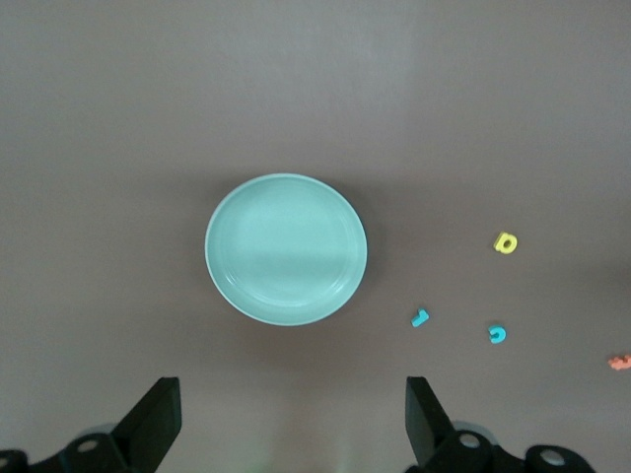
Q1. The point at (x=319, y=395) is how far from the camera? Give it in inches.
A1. 22 inches

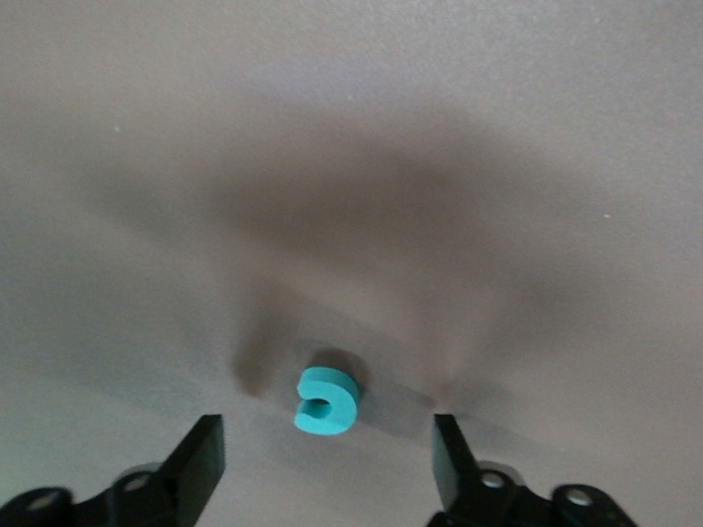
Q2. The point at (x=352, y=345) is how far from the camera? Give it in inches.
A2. 6 inches

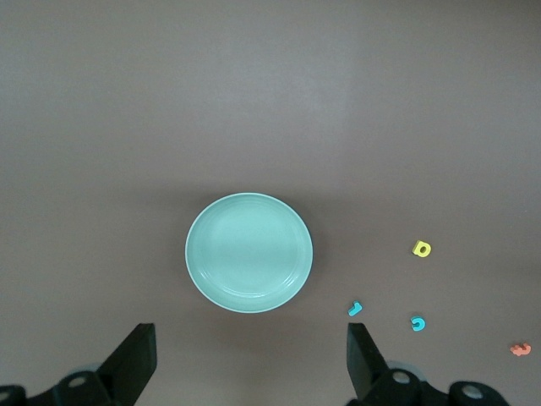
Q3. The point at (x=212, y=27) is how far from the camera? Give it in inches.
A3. 18 inches

